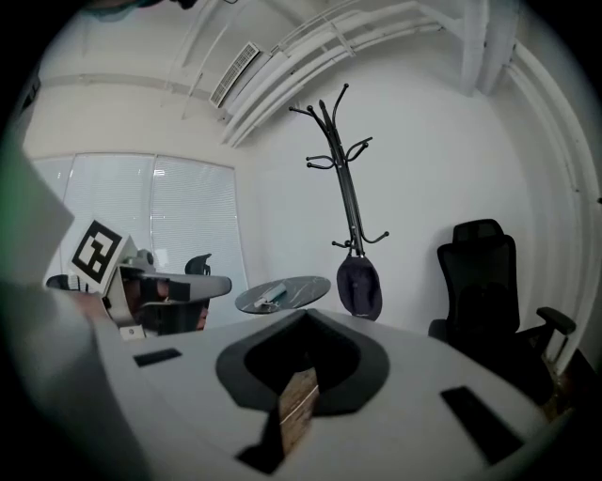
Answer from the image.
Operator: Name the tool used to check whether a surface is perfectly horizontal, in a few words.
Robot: A spirit level
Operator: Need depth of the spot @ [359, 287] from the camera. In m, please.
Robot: 0.42 metres
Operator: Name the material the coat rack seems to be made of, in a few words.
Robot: Dark metal
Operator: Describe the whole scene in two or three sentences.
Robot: This is a wide fisheye view of a white-walled office, with part of a gripper in the foreground. A dark coat rack stands near a small round table, with a black office chair to the right. On the left are windows with blinds and a white block bearing a black-and-white square marker.
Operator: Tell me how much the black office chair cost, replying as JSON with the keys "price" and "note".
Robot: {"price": null, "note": "The price can't be told from the photo."}
